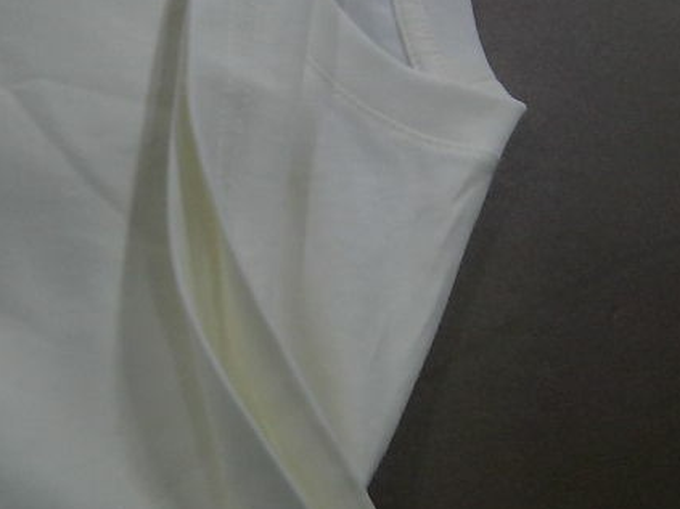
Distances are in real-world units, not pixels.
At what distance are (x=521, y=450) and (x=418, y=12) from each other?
0.14 m

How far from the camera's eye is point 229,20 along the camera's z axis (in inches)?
9.08

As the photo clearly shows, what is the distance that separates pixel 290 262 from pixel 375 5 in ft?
0.31

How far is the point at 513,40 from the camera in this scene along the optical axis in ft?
0.84

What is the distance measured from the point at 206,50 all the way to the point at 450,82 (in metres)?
0.08

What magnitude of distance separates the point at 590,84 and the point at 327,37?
3.62 inches

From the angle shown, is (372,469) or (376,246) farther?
(376,246)

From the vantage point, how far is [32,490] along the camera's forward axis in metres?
0.17

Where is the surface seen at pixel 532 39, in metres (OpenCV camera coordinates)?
(0.066, -0.074, 0.257)

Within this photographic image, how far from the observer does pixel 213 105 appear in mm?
219

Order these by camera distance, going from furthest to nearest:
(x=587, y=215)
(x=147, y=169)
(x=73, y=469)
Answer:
(x=587, y=215) → (x=147, y=169) → (x=73, y=469)

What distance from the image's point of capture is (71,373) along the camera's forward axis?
0.605 feet

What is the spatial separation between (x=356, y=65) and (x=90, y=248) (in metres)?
0.10

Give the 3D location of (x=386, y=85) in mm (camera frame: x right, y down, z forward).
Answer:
(15, -53, 234)

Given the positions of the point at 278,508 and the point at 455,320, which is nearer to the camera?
the point at 278,508

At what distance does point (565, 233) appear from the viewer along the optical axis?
233 mm

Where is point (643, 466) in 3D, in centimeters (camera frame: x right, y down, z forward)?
(8.5, 5.9, 21.2)

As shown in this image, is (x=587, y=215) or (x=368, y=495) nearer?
(x=368, y=495)

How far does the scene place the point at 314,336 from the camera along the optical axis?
0.20 metres

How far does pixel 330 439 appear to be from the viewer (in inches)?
7.37

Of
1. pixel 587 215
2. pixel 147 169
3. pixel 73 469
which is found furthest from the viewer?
pixel 587 215

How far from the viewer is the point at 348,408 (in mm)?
196

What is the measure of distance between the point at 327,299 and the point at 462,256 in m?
0.04
